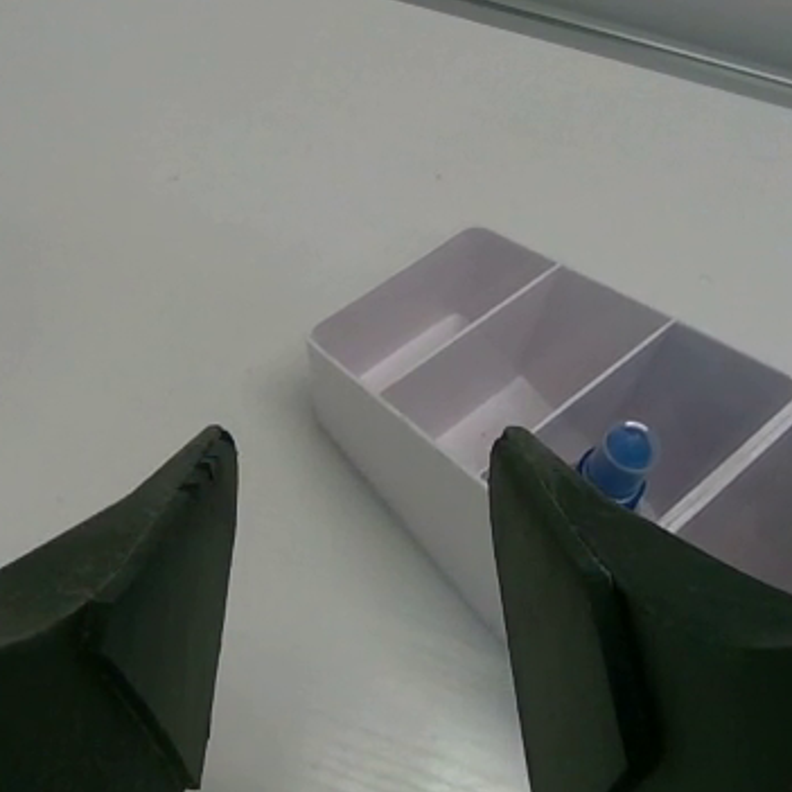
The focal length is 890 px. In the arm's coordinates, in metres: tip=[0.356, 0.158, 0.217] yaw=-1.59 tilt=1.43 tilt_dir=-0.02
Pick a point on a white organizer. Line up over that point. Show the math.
White organizer: pixel (481, 339)
Spot straight below the gripper: (361, 704)
Offset right in the image: about 0.048 m
Offset up in the image: about 0.120 m
Image right, in the arm's axes = (cos(yaw), sin(yaw)) = (cos(-1.59), sin(-1.59)) = (-0.019, -1.000)
Image up, in the arm's axes = (-sin(yaw), cos(yaw)) = (1.000, -0.019)
Move = offset right * image right + offset up * image up = 0.048 * (-0.019, -1.000) + 0.120 * (1.000, -0.019) = (0.119, -0.050) m
Target = tip + move = (0.356, 0.158) + (0.119, -0.050) = (0.475, 0.108) m
Length of the move = sqrt(0.119^2 + (-0.050)^2) = 0.129 m
Lined up before the move (within 0.02 m)? 0.129 >= 0.02, so no
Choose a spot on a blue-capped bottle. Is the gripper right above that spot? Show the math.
Blue-capped bottle: pixel (617, 463)
Spot straight below the gripper: (361, 704)
Offset right in the image: about 0.074 m
Offset up in the image: about 0.042 m
Image right, in the arm's axes = (cos(yaw), sin(yaw)) = (cos(-1.59), sin(-1.59)) = (-0.019, -1.000)
Image up, in the arm's axes = (-sin(yaw), cos(yaw)) = (1.000, -0.019)
Move = offset right * image right + offset up * image up = 0.074 * (-0.019, -1.000) + 0.042 * (1.000, -0.019) = (0.041, -0.075) m
Target = tip + move = (0.356, 0.158) + (0.041, -0.075) = (0.397, 0.083) m
Length of the move = sqrt(0.041^2 + (-0.075)^2) = 0.085 m
Lined up (within 0.02 m)? 0.085 >= 0.02, so no
